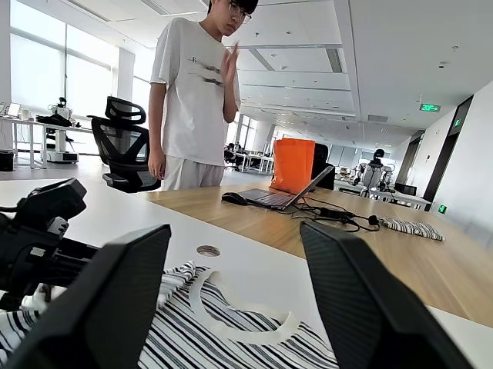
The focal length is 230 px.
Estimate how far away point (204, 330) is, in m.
0.259
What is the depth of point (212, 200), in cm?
85.3
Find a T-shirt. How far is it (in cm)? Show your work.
Pixel: (189, 54)
Edges: (188, 21), (189, 159)
Size in the image = sqrt((189 - 188)**2 + (159 - 21)**2) = 138 px
Real size ~ 54.7 cm
Distance = focal length * real size / size in the image = 230 * 54.7 / 138 = 91.2 cm
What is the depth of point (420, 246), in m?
0.731
